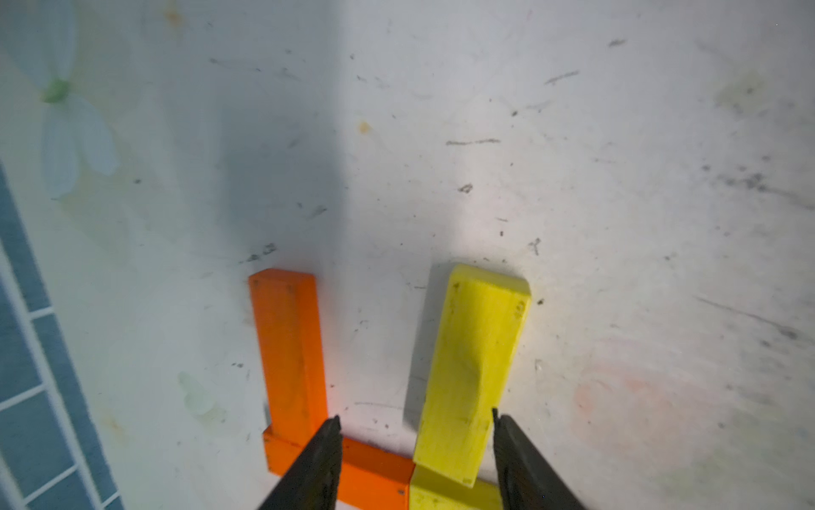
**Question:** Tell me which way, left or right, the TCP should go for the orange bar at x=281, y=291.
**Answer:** left

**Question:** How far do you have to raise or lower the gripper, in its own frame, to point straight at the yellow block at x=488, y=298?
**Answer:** up: 1.3 in

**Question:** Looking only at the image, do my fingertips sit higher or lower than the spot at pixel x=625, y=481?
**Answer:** higher

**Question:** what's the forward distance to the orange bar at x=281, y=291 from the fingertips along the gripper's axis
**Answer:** approximately 1.8 in

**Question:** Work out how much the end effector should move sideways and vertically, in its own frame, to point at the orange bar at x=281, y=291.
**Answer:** left: 2.3 in, up: 0.8 in

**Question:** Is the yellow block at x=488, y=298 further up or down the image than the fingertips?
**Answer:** up

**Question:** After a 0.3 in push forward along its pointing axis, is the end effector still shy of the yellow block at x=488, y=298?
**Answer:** yes

